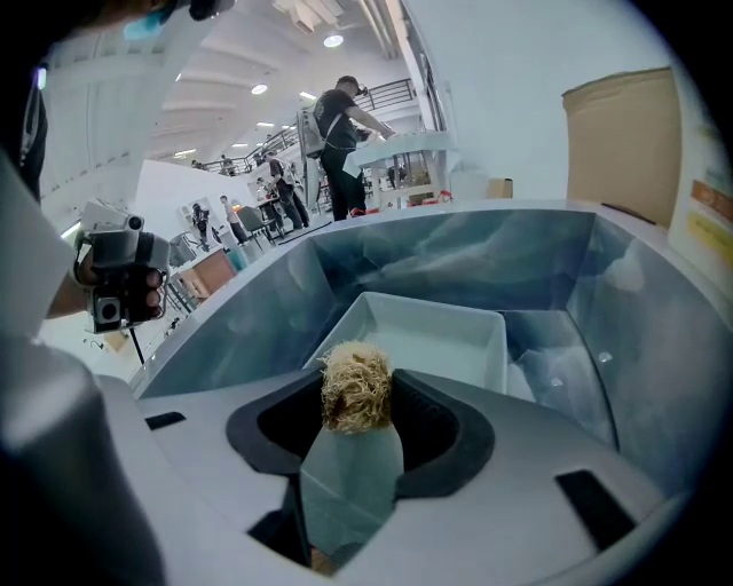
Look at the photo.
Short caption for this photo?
Gripper holding a bristly scrubber
Who's closer to the camera, the spot at 252,223 or the spot at 493,148? Return JSON.
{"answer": "spot at 493,148"}
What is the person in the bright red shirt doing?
The standing person's shirt is black, not bright red, and they are reaching toward a table.
Which is closer: the scrubber at pixel 356,390, the point at pixel 447,338? Return JSON.
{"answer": "scrubber"}
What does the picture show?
A gripper holds a tan, fibrous scrubber near a pale tray in a blue-grey basin, with people working in a large bright room behind.
Where along the depth axis is the spot at 266,259, counting from the camera? Give it in inches. No need to be exact. Return JSON.
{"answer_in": 7}
What's the distance to the spot at 235,317 from the camera position? Give it in inches. No need to be exact. Return JSON.
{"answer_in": 5}
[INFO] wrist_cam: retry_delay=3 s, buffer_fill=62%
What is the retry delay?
The retry delay is 3 s.
